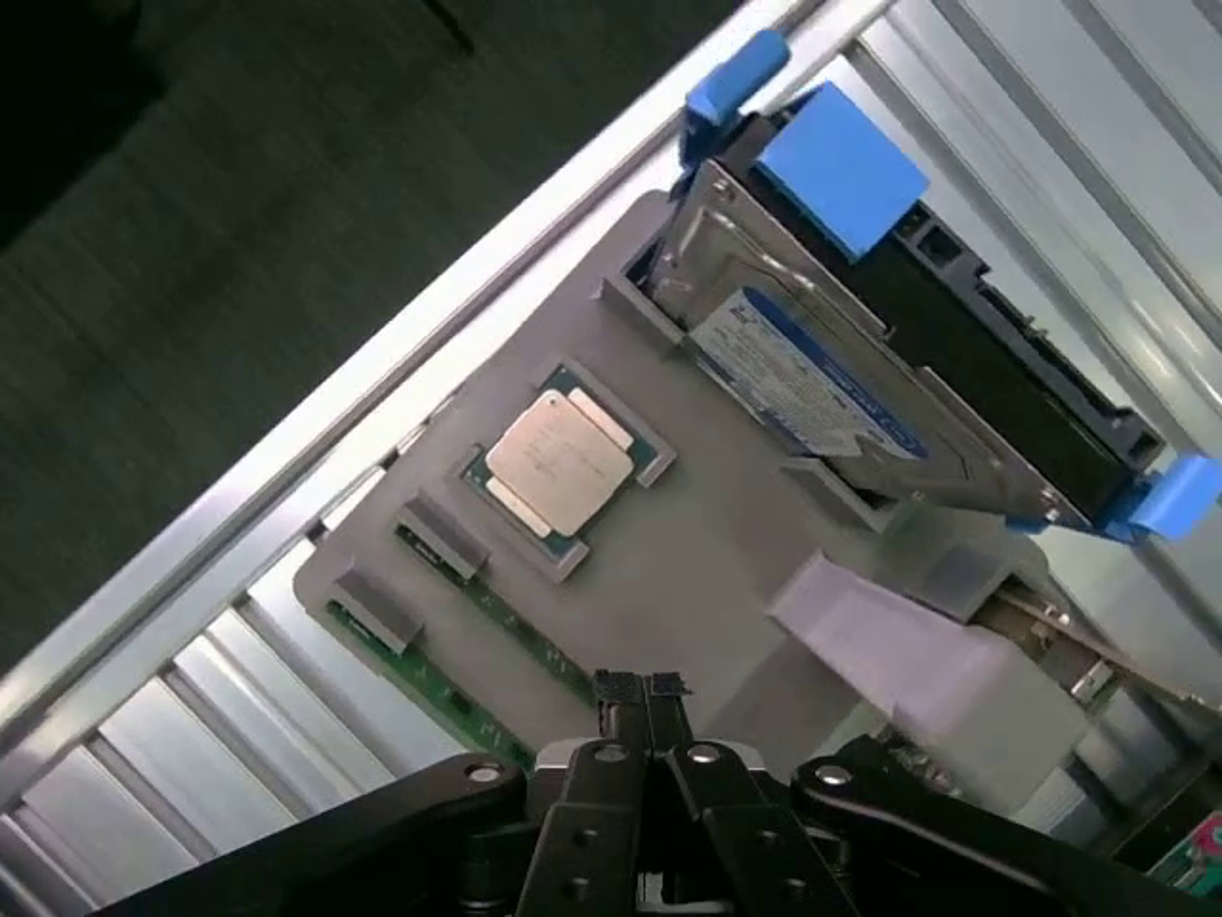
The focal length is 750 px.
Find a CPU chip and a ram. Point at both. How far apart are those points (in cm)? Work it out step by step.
CPU chip: at (558, 465), depth ≈ 26.9 cm
Ram: at (430, 679), depth ≈ 27.3 cm
Gap across the image ≈ 9.1 cm
Depth gap = 27.3 − 26.9 = 0.4 cm
Total distance = √(gap across the image² + depth gap²) = √(9.1² + 0.4²) = 9.1 cm
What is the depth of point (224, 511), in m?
0.286
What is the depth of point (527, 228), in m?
0.286
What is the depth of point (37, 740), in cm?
28.8
